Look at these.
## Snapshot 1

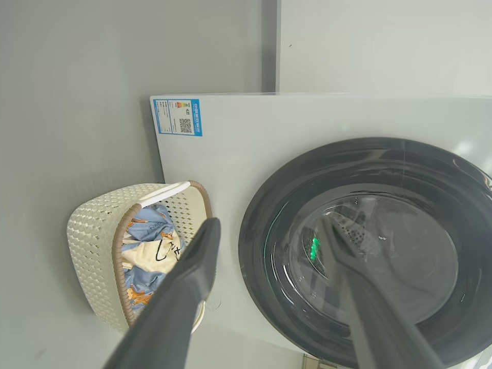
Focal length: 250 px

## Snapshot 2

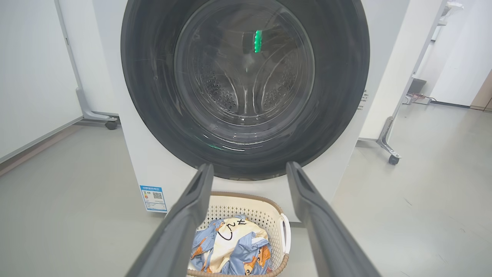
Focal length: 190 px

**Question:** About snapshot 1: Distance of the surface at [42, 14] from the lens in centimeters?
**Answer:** roughly 33.8cm

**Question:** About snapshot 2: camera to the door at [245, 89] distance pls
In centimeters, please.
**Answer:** roughly 46.7cm

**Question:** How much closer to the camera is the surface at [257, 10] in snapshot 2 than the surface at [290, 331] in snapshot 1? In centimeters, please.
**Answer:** 17.6cm

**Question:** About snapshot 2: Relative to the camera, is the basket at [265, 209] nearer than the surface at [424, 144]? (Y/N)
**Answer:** Y

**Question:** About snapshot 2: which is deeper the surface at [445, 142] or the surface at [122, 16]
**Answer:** the surface at [445, 142]

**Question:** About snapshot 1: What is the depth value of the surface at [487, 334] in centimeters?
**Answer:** roughly 35.3cm

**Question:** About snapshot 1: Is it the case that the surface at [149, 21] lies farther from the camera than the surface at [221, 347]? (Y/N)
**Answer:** N

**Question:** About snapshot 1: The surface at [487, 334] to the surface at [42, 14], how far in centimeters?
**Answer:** roughly 79.0cm

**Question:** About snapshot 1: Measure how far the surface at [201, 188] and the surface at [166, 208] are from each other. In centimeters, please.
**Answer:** roughly 10.6cm

